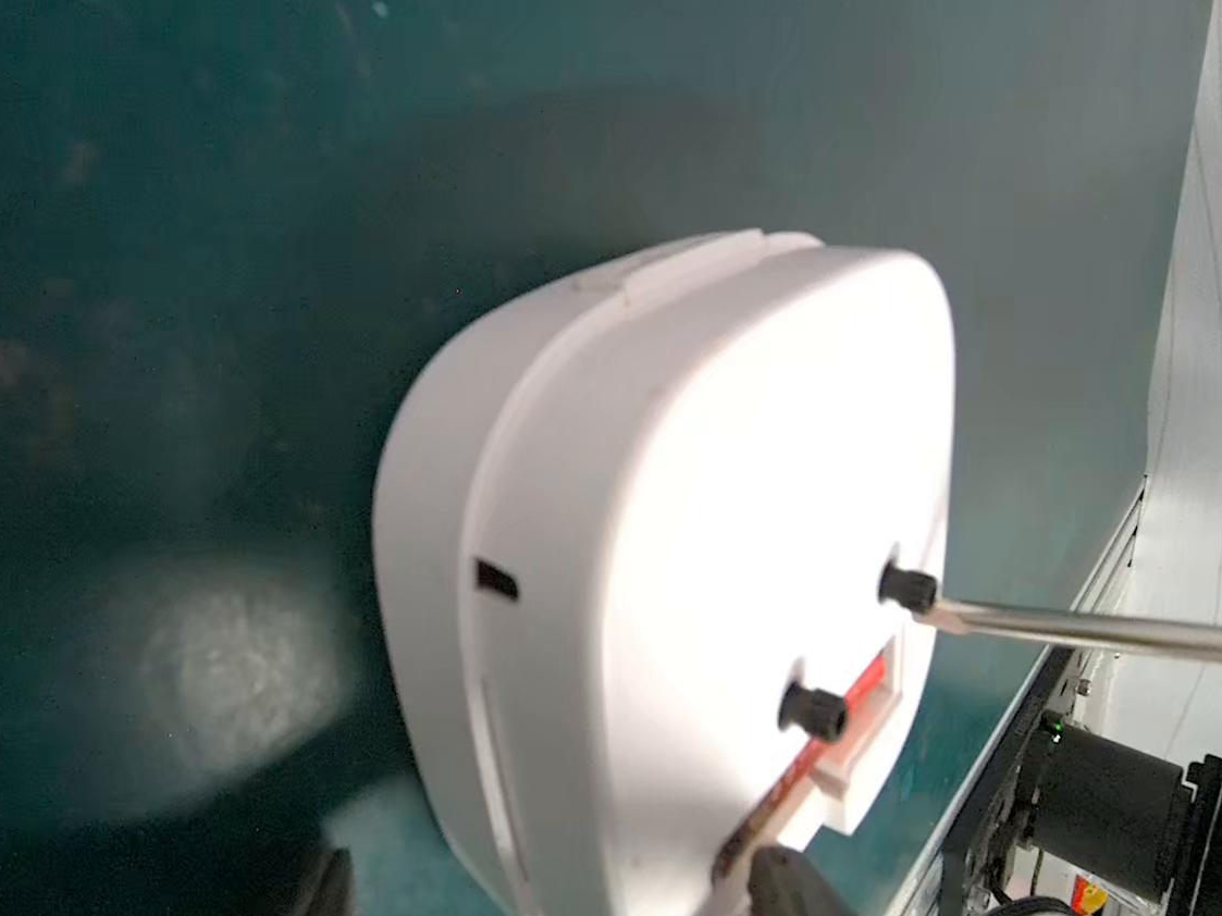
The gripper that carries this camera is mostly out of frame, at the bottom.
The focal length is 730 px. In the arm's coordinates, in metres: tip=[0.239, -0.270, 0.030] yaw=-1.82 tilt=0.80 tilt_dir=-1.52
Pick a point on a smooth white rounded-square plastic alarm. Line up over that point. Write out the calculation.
Smooth white rounded-square plastic alarm: at (702, 520)
Spot straight below the gripper: (554, 892)
Gap right in the image: about 0.003 m
Gap up in the image: about 0.051 m
Image right, in the arm's axes = (cos(yaw), sin(yaw)) = (cos(-1.82), sin(-1.82)) = (-0.247, -0.969)
Image up, in the arm's axes = (-sin(yaw), cos(yaw)) = (0.969, -0.247)
Move = gap right * image right + gap up * image up = 0.003 * (-0.247, -0.969) + 0.051 * (0.969, -0.247) = (0.049, -0.016) m
Goal = tip + move = (0.239, -0.270) + (0.049, -0.016) = (0.288, -0.286) m
Length of the move = sqrt(0.049^2 + (-0.016)^2) = 0.052 m
Lined up to begin with (within 0.02 m)? 0.052 >= 0.02, so no
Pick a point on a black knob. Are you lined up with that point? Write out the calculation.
Black knob: at (909, 589)
Spot straight below the gripper: (554, 892)
Gap right in the image: about 0.052 m
Gap up in the image: about 0.031 m
Image right, in the arm's axes = (cos(yaw), sin(yaw)) = (cos(-1.82), sin(-1.82)) = (-0.247, -0.969)
Image up, in the arm's axes = (-sin(yaw), cos(yaw)) = (0.969, -0.247)
Move = gap right * image right + gap up * image up = 0.052 * (-0.247, -0.969) + 0.031 * (0.969, -0.247) = (0.017, -0.058) m
Goal = tip + move = (0.239, -0.270) + (0.017, -0.058) = (0.256, -0.328) m
Length of the move = sqrt(0.017^2 + (-0.058)^2) = 0.060 m
Lined up (within 0.02 m)? 0.060 >= 0.02, so no
